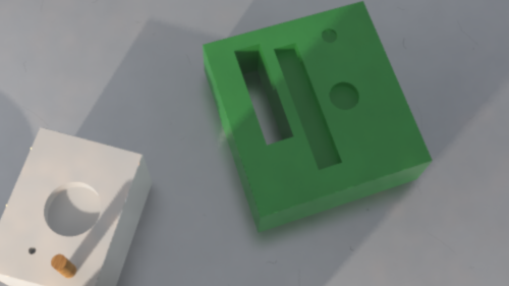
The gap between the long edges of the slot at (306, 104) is 0.7 inches.
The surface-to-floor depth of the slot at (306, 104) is 0.4 inches.
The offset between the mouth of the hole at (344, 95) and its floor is 0.3 inches.
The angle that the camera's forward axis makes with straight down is 19°.
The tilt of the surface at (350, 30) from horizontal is 0°.
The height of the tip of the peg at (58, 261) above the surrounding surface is 1.3 inches.
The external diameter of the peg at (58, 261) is 0.3 inches.
